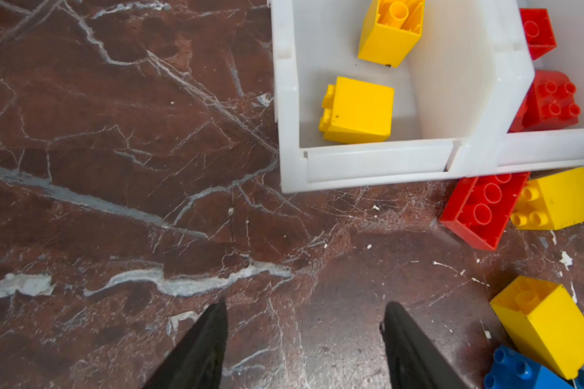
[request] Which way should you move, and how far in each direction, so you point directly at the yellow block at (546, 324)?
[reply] 143 millimeters to the right; 70 millimeters down
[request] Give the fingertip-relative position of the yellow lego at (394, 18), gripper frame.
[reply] 59 millimeters to the right; 81 millimeters up; 141 millimeters forward
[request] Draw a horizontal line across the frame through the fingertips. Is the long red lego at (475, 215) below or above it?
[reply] Above
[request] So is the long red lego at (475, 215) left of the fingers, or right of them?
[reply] Right
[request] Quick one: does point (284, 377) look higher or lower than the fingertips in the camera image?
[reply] Lower
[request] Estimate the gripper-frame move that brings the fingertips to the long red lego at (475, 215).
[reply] 118 millimeters to the right; 33 millimeters down; 94 millimeters forward
